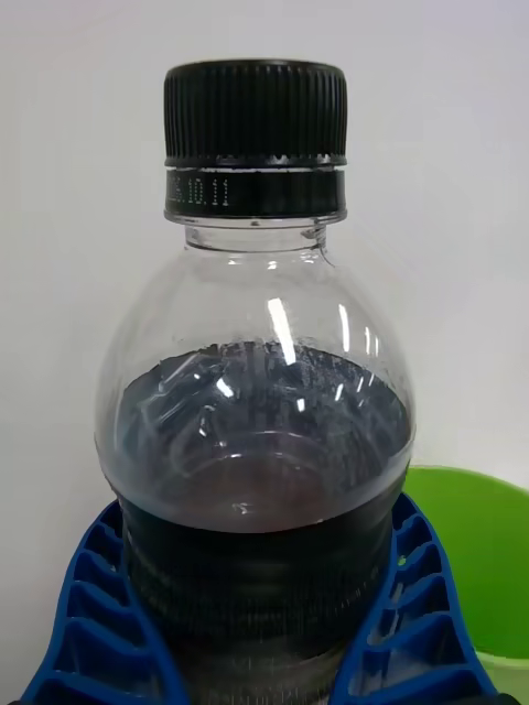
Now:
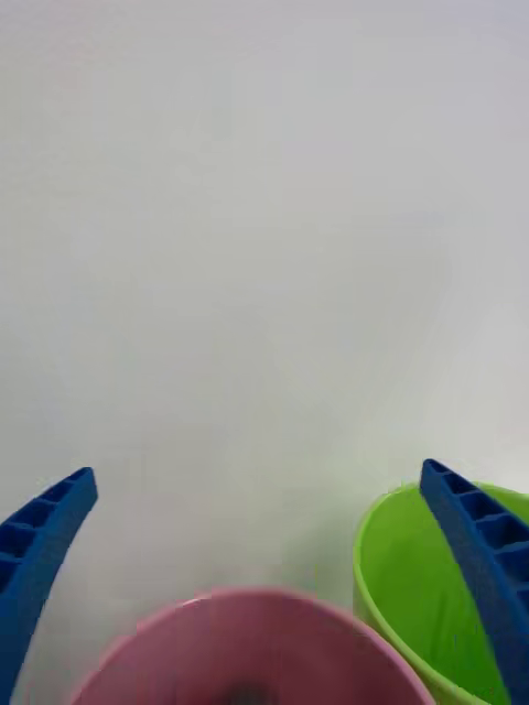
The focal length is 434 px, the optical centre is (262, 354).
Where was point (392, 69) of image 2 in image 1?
[364, 98]
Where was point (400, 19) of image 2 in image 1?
[369, 55]
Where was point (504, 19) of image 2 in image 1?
[463, 54]
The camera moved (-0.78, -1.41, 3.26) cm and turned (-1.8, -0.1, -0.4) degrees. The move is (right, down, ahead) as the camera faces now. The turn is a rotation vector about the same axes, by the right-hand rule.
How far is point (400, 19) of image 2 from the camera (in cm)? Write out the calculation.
Match in image 1: (369, 55)
Lens distortion: small
Without the rotation = (369, 55) rotated by (1.8, 0.1, 0.4) degrees = (374, 35)
Parallax in x = 374 - 400 = -26 px
Pixels from centre = 374 - 262 = 112 px
Depth = (focal length · move right - pixels from centre · move ahead) / parallax = (434 · (-0.78) - 112 · 3.26) / (-26) = (-338.52 - 365.12) / (-26) = -703.64 / (-26) = 27.1 cm
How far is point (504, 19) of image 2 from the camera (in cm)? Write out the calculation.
Match in image 1: (463, 54)
Lens distortion: small
Without the rotation = (463, 54) rotated by (1.8, 0.1, 0.4) degrees = (471, 35)
Parallax in x = 471 - 504 = -33 px
Pixels from centre = 471 - 262 = 209 px
Depth = (focal length · move right - pixels from centre · move ahead) / parallax = (434 · (-0.78) - 209 · 3.26) / (-33) = (-338.52 - 681.34) / (-33) = -1019.86 / (-33) = 30.9 cm
